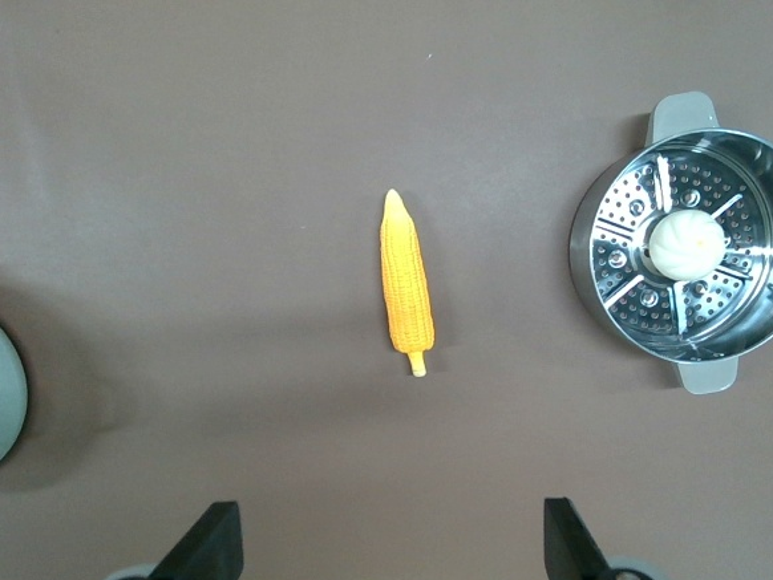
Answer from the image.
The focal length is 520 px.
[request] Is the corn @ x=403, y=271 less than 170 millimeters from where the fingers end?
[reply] no
